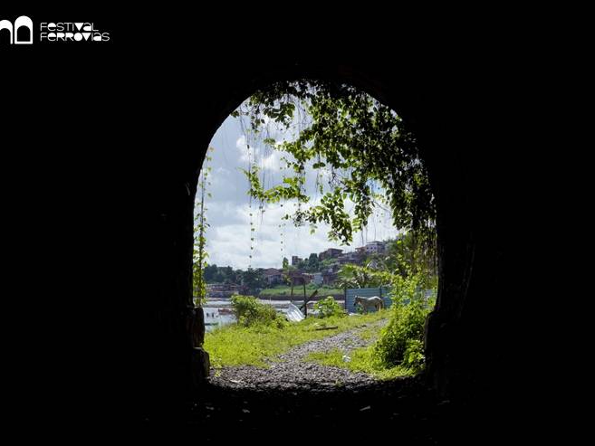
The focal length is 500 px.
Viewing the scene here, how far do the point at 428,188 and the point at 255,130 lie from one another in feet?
7.86

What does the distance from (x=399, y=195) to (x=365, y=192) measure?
73 centimetres

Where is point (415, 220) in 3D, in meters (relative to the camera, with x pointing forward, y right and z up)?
(6.54, 1.56, 0.04)

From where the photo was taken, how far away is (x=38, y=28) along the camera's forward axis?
334 centimetres

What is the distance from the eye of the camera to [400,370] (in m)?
6.67

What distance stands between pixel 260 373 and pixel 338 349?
10.3 ft

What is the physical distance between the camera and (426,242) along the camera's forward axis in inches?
263

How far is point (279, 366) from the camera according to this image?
8.11 meters

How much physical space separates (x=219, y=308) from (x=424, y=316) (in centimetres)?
1070

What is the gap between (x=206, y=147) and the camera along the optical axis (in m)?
4.83

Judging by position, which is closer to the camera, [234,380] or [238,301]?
[234,380]

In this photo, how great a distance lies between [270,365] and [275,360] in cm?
67

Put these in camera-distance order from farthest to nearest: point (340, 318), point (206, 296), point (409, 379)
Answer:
1. point (340, 318)
2. point (206, 296)
3. point (409, 379)

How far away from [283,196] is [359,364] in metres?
2.94

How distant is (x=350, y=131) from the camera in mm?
6947

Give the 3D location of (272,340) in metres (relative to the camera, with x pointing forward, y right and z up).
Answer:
(12.14, -0.62, -2.87)

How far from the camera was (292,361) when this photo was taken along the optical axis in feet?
29.1

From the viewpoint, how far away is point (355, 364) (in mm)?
7994

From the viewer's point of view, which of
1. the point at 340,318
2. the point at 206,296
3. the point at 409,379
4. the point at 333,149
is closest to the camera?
the point at 409,379

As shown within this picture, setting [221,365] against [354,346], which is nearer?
[221,365]

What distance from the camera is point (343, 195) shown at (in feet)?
25.0

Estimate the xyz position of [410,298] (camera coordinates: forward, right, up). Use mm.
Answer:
(8467, 1940, -1302)

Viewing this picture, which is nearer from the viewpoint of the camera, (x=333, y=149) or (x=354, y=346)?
(x=333, y=149)
